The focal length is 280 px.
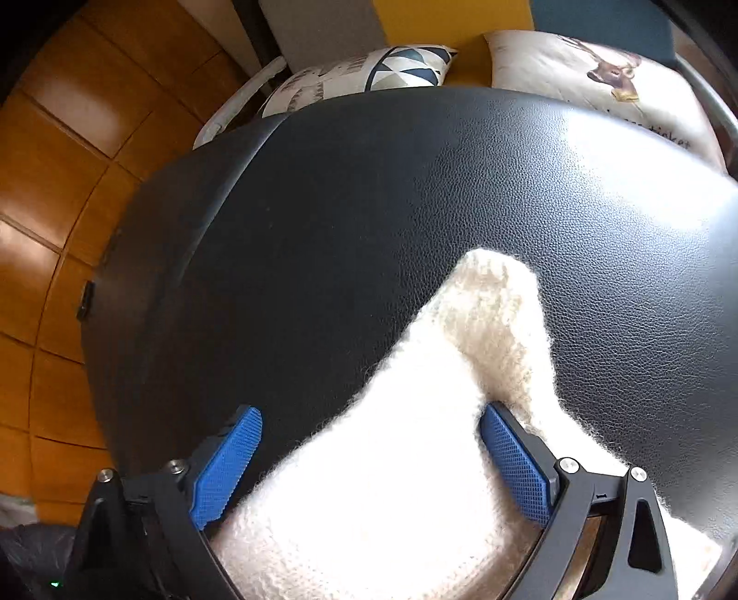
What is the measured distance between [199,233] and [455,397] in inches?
11.88

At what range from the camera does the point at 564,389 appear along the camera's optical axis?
0.104 meters

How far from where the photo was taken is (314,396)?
15.0 centimetres

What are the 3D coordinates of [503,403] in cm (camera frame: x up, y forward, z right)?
(-3.3, 10.4, 5.5)

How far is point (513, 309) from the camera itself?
108mm

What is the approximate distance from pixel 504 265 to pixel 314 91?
0.628m

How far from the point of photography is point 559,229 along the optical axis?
126mm

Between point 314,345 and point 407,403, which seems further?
point 314,345

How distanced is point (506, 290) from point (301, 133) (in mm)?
273

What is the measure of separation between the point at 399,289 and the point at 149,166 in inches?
46.48

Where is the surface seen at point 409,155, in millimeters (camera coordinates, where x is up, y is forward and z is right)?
(123, 183, 31)

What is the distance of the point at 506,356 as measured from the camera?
0.106 m

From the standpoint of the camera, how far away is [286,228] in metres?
0.204

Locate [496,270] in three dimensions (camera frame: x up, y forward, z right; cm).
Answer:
(2.3, 11.7, 5.8)

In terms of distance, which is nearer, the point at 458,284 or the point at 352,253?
the point at 458,284

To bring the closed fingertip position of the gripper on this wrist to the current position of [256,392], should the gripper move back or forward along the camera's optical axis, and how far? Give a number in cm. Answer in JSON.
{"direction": "forward", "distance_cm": 3.6}

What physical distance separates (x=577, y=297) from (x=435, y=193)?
0.343 feet

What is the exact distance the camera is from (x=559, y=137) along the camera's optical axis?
140 millimetres

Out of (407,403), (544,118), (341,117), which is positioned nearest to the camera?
(407,403)

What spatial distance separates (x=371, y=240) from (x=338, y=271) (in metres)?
0.027

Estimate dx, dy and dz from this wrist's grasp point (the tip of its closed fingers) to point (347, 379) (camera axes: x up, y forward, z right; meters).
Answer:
(0.007, 0.017, -0.012)

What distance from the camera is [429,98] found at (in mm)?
201

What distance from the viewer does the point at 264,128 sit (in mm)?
305

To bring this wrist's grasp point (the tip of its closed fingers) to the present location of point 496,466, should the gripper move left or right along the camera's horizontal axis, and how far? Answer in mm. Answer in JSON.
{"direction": "right", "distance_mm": 49}

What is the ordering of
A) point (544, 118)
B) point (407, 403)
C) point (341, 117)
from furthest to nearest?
1. point (341, 117)
2. point (544, 118)
3. point (407, 403)

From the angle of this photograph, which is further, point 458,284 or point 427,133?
point 427,133

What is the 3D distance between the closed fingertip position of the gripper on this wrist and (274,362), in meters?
0.071
